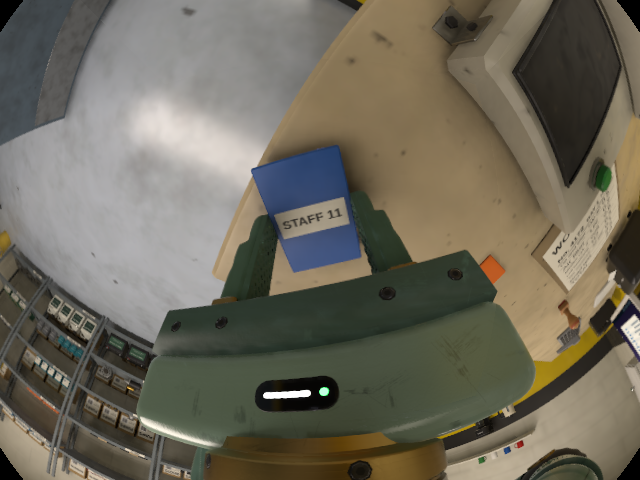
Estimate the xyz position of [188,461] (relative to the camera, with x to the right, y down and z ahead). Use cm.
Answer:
(-146.9, 247.4, 139.1)

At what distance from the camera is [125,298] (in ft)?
4.993

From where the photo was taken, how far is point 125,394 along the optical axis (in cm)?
151.0

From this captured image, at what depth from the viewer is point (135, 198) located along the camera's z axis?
1.021 m

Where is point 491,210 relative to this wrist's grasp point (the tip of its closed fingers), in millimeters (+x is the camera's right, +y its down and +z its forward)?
(161, -11, 15)

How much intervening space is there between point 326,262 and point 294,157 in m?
0.081

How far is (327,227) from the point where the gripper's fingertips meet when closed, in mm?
13

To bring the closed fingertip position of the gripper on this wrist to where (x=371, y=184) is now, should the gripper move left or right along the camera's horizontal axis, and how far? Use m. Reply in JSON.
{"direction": "right", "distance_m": 0.041}

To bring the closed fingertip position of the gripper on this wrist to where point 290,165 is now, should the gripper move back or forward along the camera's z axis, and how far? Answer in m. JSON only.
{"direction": "back", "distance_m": 0.024}

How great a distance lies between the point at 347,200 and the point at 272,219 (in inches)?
1.97

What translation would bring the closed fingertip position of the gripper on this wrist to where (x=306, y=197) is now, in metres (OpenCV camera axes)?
(-0.003, -0.010, -0.011)

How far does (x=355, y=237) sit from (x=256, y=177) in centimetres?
7.8

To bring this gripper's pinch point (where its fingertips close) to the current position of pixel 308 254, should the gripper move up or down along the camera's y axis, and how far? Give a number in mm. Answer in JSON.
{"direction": "down", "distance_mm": 27}

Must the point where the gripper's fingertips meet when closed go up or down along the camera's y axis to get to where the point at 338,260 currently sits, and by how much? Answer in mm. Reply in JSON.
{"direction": "down", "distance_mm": 31}

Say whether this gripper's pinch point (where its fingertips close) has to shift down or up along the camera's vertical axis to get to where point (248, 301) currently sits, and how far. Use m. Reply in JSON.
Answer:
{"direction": "down", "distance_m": 0.036}

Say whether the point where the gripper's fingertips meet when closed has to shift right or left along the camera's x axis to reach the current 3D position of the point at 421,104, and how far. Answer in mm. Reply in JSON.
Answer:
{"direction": "right", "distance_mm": 70}

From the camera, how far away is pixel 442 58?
0.100 metres

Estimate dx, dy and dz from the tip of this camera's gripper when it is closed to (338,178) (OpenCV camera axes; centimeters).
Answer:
(1.6, -2.1, -1.7)

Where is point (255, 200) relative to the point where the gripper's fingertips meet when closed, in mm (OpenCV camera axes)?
(-40, -12, 3)

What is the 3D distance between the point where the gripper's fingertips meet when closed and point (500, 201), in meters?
0.170
